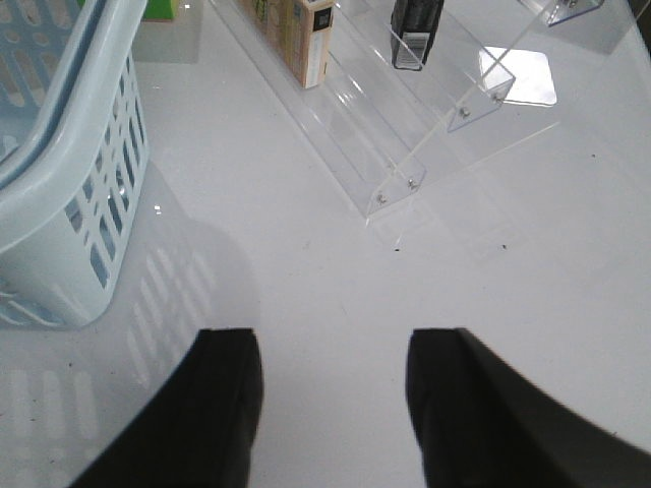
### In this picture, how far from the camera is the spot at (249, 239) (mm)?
386 millimetres

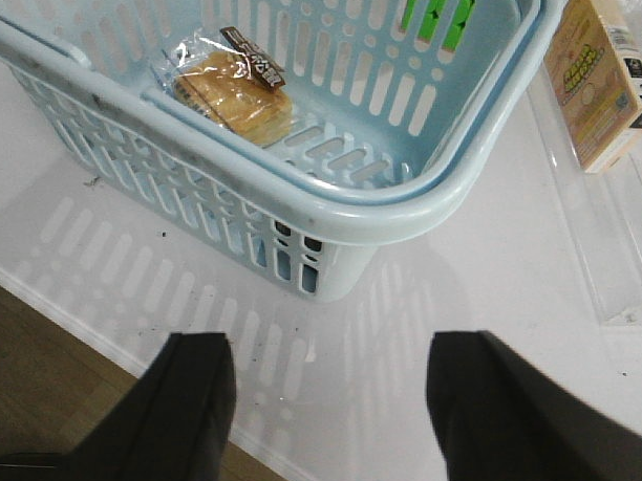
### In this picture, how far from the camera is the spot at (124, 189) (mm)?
396 millimetres

